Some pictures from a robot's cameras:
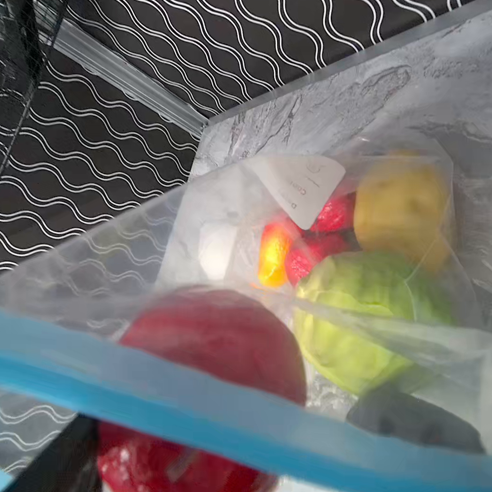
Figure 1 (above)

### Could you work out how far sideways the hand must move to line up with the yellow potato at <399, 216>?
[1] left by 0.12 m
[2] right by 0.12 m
[2]

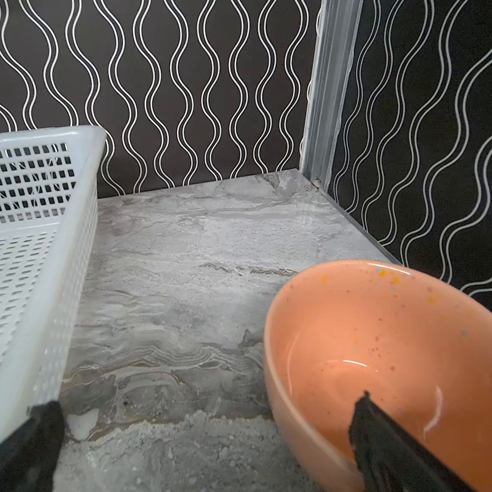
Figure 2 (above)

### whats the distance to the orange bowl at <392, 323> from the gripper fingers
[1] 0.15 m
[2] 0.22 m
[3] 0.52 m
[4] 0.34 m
[1]

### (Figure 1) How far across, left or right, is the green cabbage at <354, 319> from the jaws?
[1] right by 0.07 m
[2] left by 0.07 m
[1]

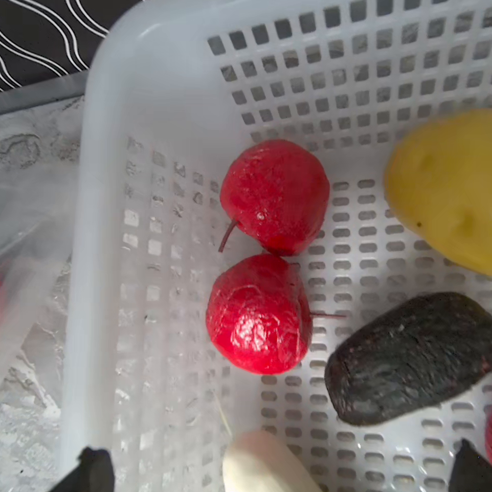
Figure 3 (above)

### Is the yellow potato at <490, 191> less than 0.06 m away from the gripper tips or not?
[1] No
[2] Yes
[1]

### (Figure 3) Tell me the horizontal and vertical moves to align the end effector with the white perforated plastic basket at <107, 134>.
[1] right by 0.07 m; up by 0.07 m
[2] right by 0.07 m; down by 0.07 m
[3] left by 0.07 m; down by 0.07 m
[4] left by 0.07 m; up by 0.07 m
[4]

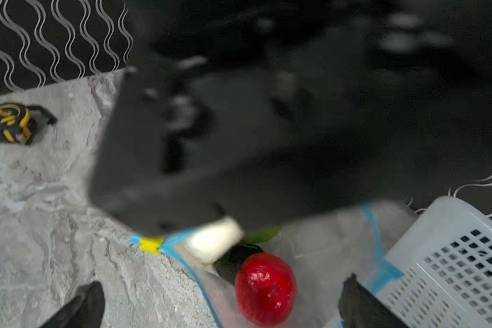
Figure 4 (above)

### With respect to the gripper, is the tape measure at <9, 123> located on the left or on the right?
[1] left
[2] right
[1]

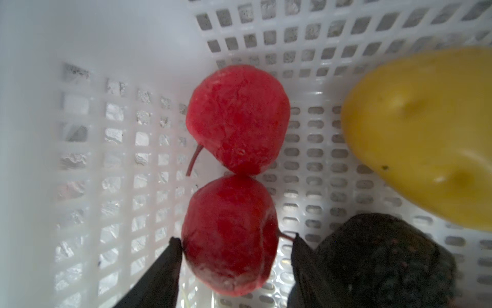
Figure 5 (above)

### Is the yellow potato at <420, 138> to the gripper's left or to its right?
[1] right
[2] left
[1]

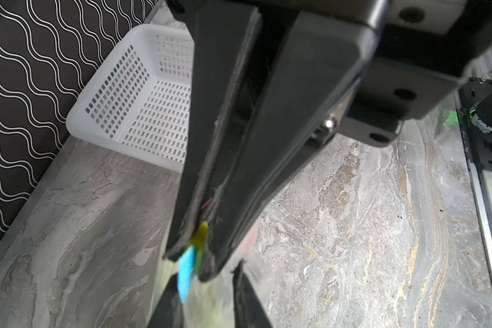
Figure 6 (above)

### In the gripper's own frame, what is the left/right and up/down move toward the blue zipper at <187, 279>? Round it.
Left by 0.01 m; up by 0.01 m

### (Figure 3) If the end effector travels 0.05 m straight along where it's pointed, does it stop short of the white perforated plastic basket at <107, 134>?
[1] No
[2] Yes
[2]

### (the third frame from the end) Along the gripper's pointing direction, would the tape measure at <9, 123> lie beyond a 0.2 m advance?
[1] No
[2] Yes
[2]

